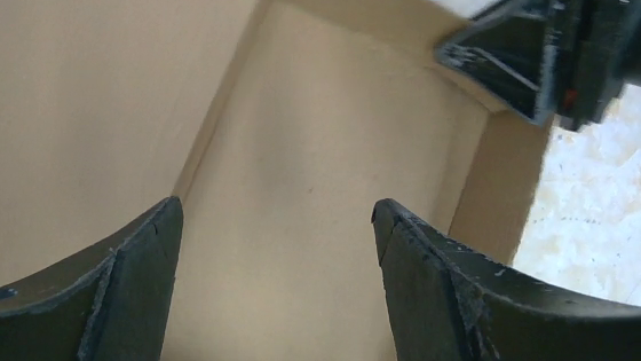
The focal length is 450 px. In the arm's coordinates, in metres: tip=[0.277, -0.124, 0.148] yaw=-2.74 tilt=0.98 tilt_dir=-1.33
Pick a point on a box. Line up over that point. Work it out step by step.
Box: at (128, 42)
Spot straight below the gripper: (237, 202)
Offset right in the image ≈ -0.066 m
Offset up in the image ≈ 0.095 m
Image right, in the arm's axes = (cos(yaw), sin(yaw)) = (cos(-2.74), sin(-2.74)) = (-0.920, -0.391)
Image up, in the arm's axes = (-sin(yaw), cos(yaw)) = (0.391, -0.920)
Move = offset right * image right + offset up * image up = -0.066 * (-0.920, -0.391) + 0.095 * (0.391, -0.920) = (0.098, -0.062) m
Goal = tip + move = (0.277, -0.124) + (0.098, -0.062) = (0.375, -0.186) m
Distance to move = sqrt(0.098^2 + (-0.062)^2) = 0.116 m
Lined up before the move (within 0.02 m)? 0.116 >= 0.02, so no
